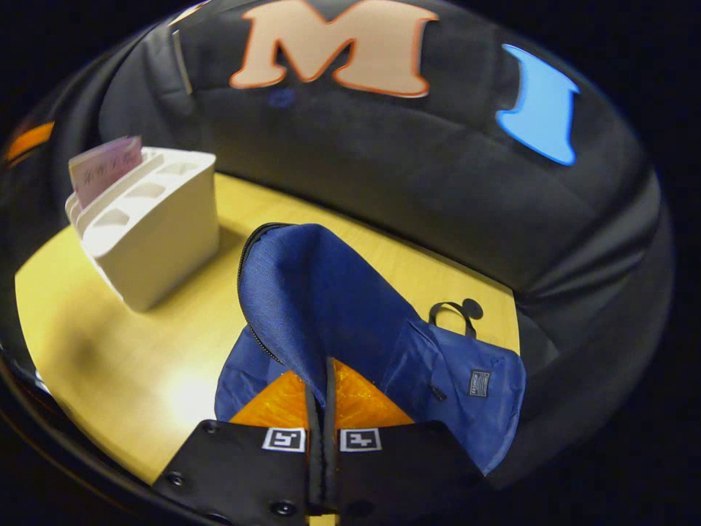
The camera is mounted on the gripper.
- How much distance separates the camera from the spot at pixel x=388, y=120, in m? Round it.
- ~0.32 metres
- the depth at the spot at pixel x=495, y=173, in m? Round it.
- ~0.32 metres
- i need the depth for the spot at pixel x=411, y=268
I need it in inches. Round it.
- ~17 inches
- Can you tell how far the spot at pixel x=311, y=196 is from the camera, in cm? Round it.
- ~50 centimetres
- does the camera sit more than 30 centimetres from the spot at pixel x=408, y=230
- yes
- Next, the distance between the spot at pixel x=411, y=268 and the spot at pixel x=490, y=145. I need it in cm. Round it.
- ~30 centimetres
